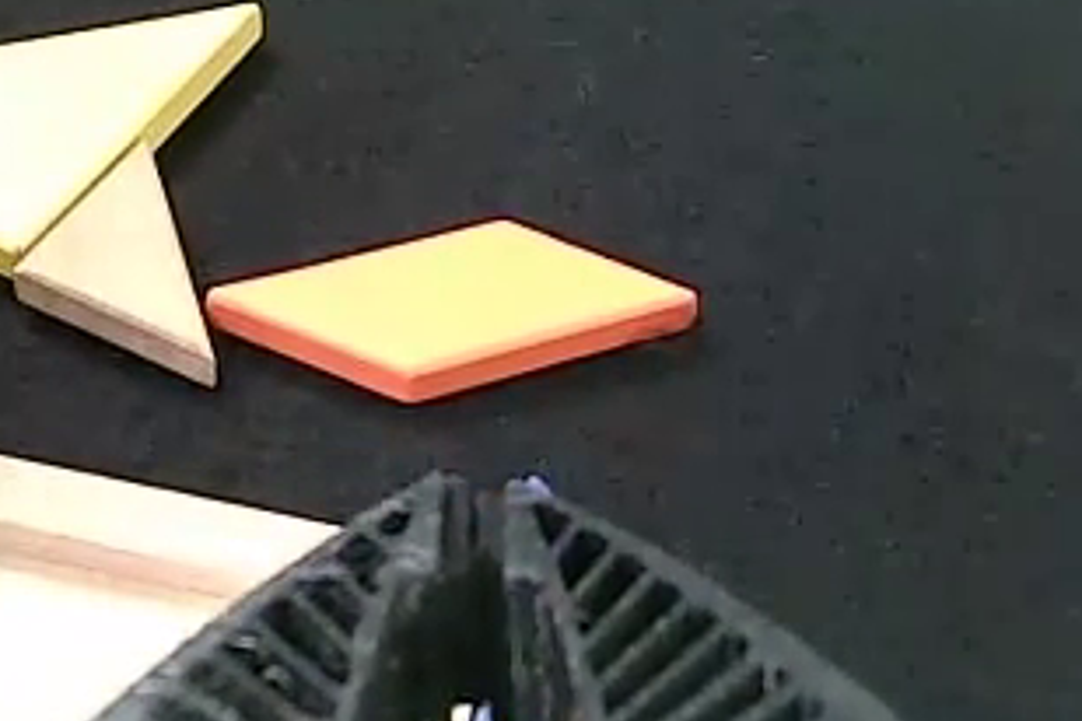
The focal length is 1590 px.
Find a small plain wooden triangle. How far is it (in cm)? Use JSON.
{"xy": [103, 271], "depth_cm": 24.5}
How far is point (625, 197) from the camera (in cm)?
26.7
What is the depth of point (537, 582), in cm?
11.7
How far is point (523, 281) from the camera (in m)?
0.25
